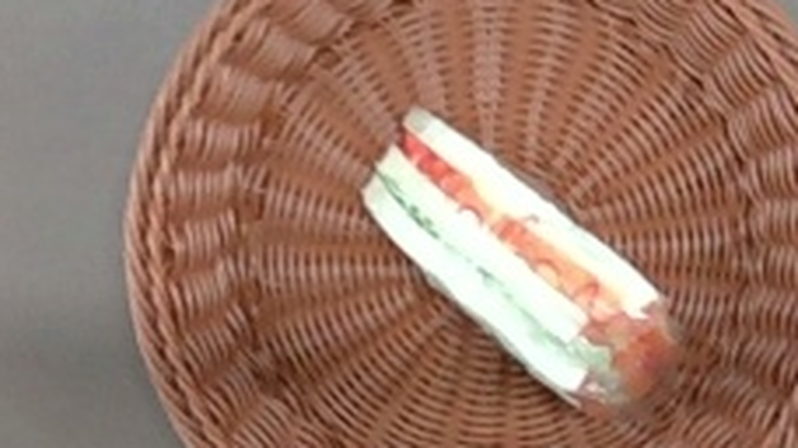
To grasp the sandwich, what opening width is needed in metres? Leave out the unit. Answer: 0.051
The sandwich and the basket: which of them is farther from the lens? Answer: basket
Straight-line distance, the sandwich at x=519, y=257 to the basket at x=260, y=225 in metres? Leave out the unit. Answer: 0.139
